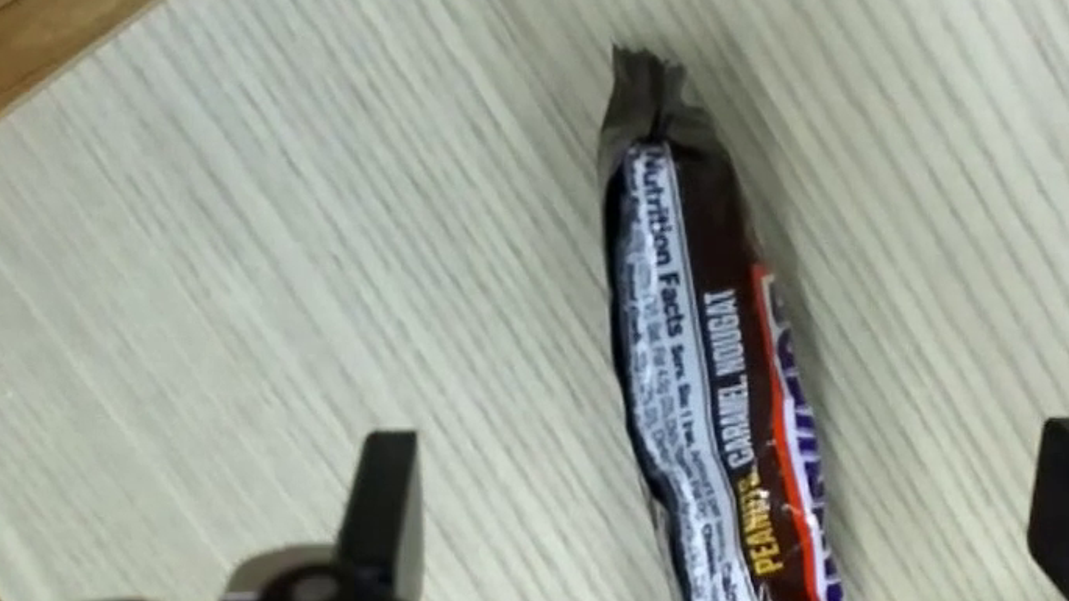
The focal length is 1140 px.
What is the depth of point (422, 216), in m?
0.219
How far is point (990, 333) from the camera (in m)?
0.214
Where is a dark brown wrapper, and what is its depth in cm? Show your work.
Location: (715, 416)
Endpoints: (622, 407), (794, 360)
Apparent size = sqrt((794 - 622)^2 + (407 - 360)^2) = 178 px
Real size: about 3.2 cm
Depth = focal length * real size / apparent size = 1140 * 3.2 / 178 = 20.5 cm
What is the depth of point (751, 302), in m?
0.193
